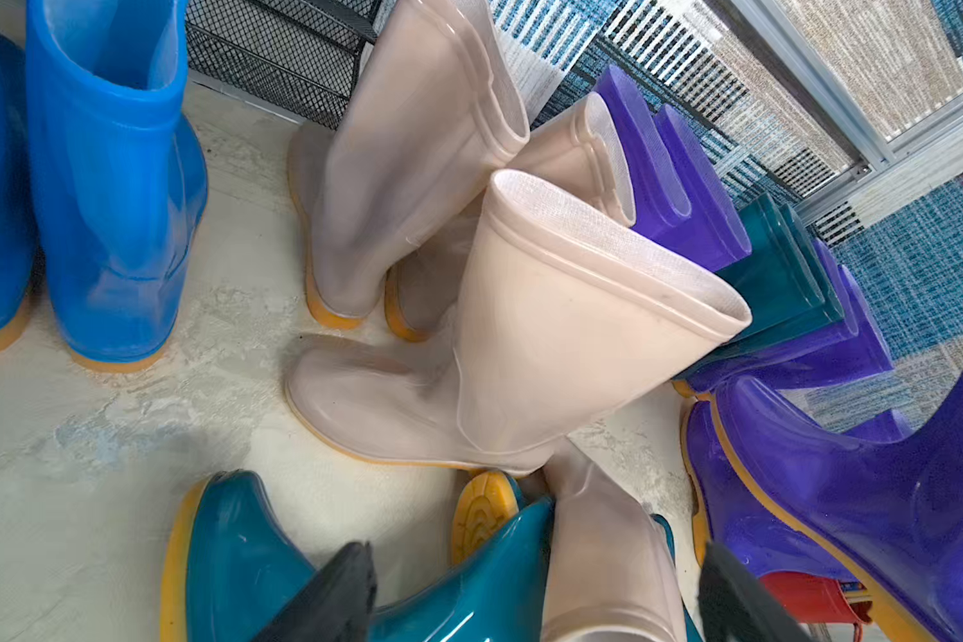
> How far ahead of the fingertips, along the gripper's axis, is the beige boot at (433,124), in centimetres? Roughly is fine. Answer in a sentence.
Along the tool axis, the beige boot at (433,124) sits beyond the tool tip by 27 centimetres.
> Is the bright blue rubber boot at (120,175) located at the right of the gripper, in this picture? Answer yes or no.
no
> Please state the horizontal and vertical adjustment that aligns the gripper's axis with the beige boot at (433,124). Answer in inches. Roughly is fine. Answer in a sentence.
In the gripper's own frame, pointing the fingers straight at the beige boot at (433,124) calls for a shift of 3 inches left and 3 inches up.
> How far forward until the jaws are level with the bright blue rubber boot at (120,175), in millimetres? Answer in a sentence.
The axial distance from the jaws to the bright blue rubber boot at (120,175) is 97 millimetres.
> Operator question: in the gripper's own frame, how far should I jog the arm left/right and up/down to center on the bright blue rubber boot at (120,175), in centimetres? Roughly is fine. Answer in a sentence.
Aligning the claw with the bright blue rubber boot at (120,175) in gripper coordinates takes 15 centimetres left and 6 centimetres up.
